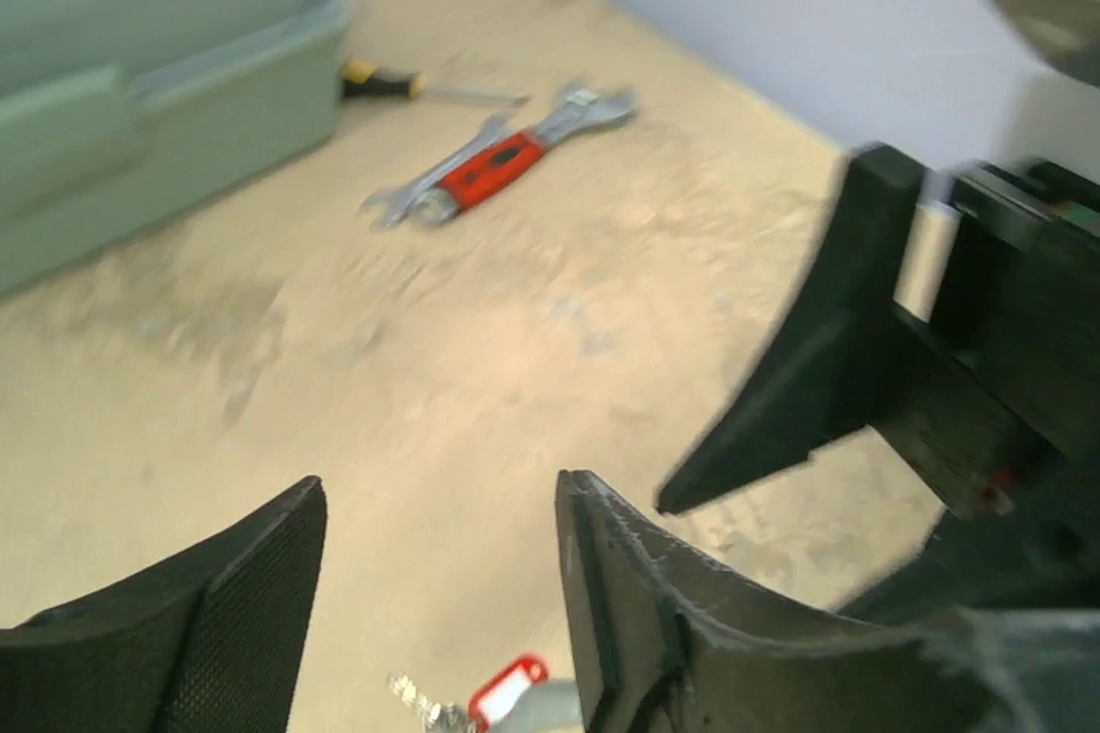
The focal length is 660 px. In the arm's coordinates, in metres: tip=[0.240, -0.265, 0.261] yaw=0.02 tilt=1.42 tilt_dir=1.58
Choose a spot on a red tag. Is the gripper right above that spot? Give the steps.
Red tag: pixel (521, 675)
Going straight down, the gripper lands at: (422, 667)
Gap right in the image ≈ 0.054 m
Gap up in the image ≈ -0.003 m
Image right, in the arm's axes = (cos(yaw), sin(yaw)) = (cos(0.02), sin(0.02)) = (1.000, 0.020)
Image up, in the arm's axes = (-sin(yaw), cos(yaw)) = (-0.020, 1.000)
Move = gap right × image right + gap up × image up = 0.054 × (1.000, 0.020) + (-0.003) × (-0.020, 1.000) = (0.054, -0.002) m
Target = tip + move = (0.240, -0.265) + (0.054, -0.002) = (0.294, -0.267) m
Length of the move = √(0.054² + (-0.002)²) = 0.054 m
Lined up (within 0.02 m)? 0.054 ≥ 0.02, so no
